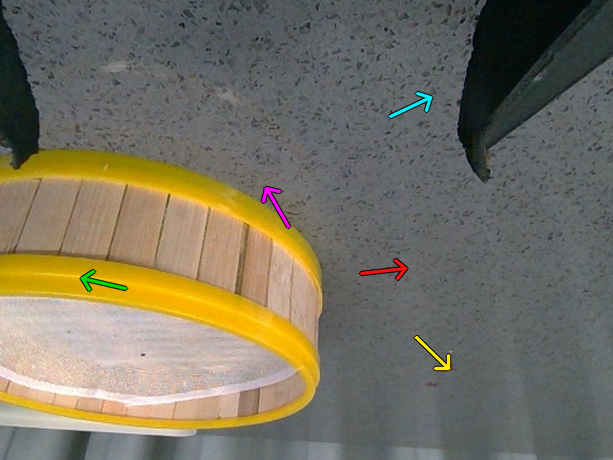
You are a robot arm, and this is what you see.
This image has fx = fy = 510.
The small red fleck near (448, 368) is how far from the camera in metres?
0.428 metres.
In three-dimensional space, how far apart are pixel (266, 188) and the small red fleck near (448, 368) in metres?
0.276 metres.
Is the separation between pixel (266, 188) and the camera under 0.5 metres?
Yes.
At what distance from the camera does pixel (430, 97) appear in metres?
0.183 metres.
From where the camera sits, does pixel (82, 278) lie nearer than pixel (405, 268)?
Yes.
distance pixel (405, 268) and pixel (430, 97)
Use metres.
0.126 metres.
